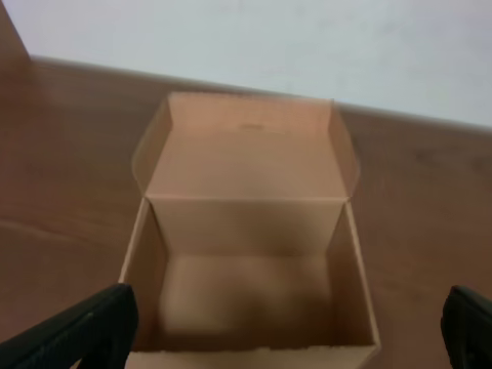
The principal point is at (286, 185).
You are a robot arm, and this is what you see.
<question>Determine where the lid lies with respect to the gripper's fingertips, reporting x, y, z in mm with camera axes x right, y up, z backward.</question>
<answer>(-60, 77, -284)</answer>
